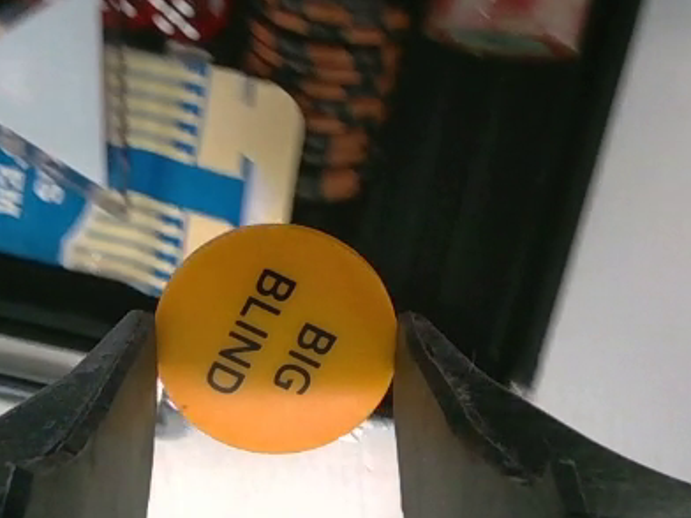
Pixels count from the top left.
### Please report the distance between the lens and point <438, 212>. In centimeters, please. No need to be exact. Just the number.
23

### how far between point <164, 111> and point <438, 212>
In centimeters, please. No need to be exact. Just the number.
9

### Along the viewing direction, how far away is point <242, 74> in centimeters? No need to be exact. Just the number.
19

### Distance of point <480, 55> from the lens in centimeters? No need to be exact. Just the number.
22

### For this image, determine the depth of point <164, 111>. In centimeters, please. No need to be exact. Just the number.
20

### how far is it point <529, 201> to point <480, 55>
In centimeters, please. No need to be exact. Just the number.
4

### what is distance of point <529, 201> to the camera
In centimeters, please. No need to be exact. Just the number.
22

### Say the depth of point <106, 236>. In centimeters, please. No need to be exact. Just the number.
21

